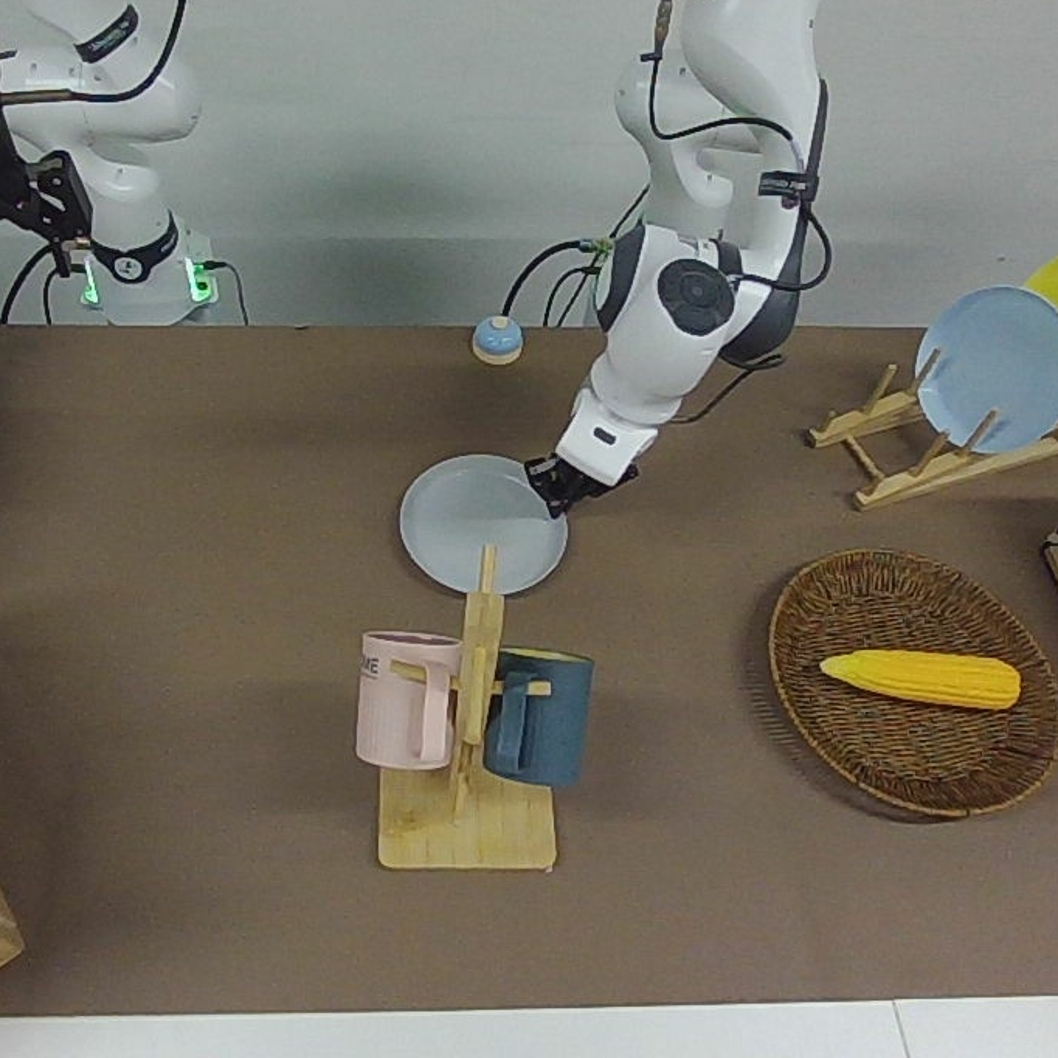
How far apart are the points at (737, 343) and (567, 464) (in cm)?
20.2
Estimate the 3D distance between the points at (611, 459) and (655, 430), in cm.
5.4
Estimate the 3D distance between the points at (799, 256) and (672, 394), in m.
0.18
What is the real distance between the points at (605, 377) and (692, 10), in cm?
32.4
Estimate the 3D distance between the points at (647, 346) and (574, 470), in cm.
21.0
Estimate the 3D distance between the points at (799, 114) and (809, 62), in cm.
4.1
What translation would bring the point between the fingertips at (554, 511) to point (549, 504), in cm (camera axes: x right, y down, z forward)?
-0.9, -0.7, -2.5
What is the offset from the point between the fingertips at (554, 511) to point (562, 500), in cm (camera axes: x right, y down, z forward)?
0.2, -1.2, -4.7
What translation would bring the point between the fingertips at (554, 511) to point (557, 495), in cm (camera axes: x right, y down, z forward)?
-0.3, -1.7, -4.7
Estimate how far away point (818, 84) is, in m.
0.82
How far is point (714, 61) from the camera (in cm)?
82.0
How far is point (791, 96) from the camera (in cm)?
81.9
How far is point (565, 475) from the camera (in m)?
0.99
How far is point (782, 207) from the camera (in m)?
0.85
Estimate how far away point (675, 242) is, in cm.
84.7
